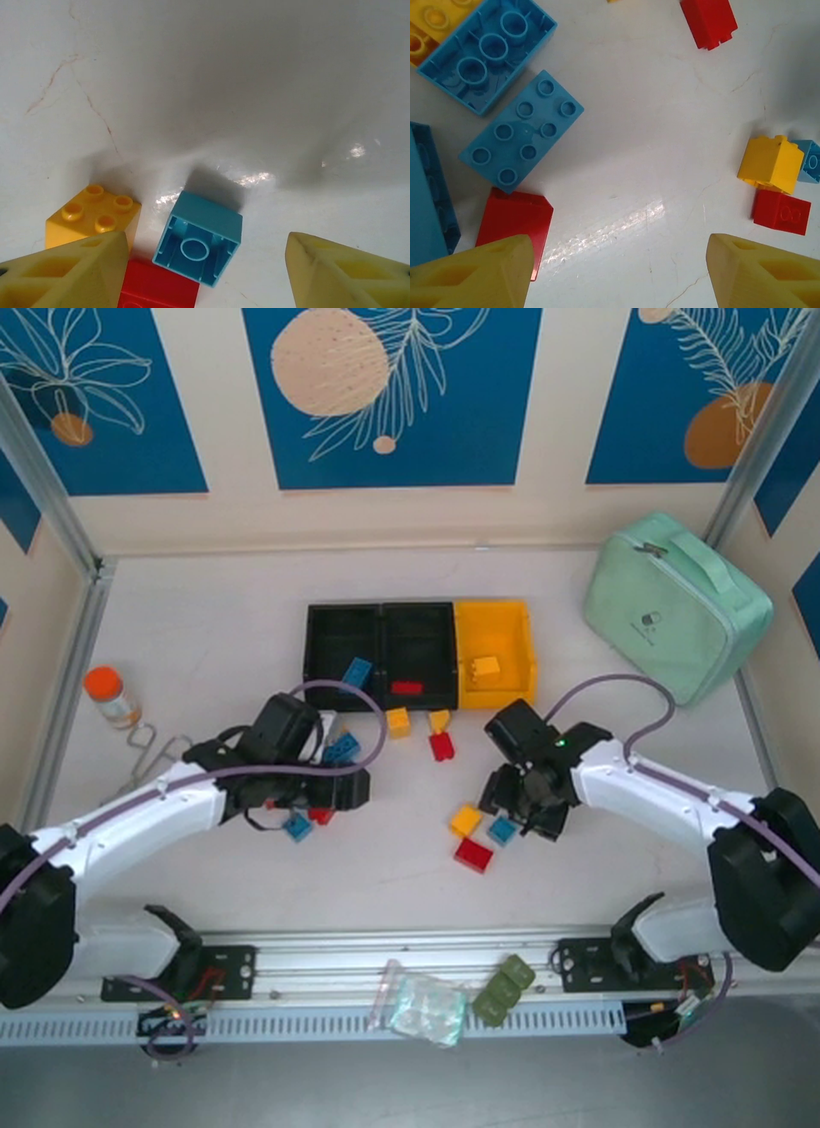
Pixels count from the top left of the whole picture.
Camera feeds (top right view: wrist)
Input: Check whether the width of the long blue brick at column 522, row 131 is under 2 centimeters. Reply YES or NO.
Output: NO
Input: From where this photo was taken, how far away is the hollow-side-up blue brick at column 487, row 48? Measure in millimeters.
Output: About 125 millimeters from the camera.
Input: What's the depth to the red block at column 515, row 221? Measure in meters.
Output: It's 0.122 meters away.
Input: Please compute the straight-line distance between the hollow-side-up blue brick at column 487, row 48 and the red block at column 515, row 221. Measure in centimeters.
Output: roughly 8.7 centimeters
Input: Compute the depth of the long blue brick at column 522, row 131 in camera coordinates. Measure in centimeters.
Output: The camera is 13.2 centimeters from the long blue brick at column 522, row 131.
